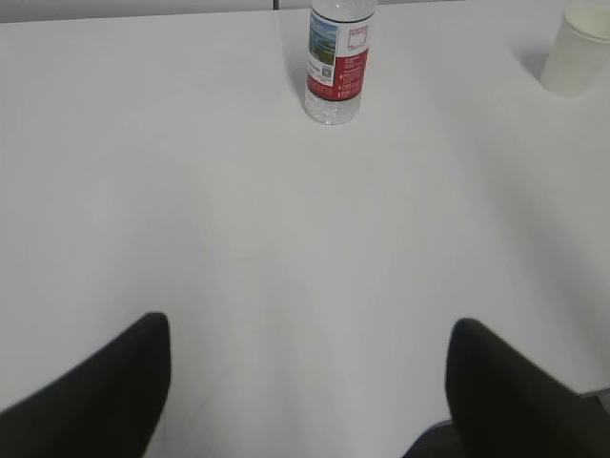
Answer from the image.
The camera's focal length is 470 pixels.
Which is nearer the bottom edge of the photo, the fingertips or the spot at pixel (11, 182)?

The fingertips.

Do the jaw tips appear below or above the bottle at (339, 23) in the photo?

Below.

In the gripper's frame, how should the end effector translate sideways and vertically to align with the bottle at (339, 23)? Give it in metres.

Right by 0.027 metres, then up by 0.080 metres.

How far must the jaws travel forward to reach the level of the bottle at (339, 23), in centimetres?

36.4 centimetres.

